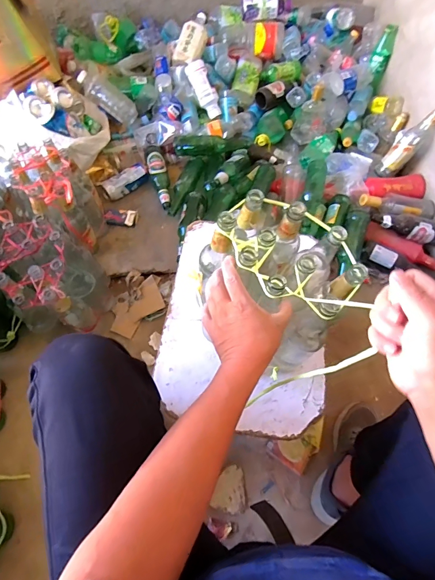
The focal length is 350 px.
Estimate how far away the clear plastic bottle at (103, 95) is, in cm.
117.6
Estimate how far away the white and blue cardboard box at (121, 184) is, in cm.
118.1
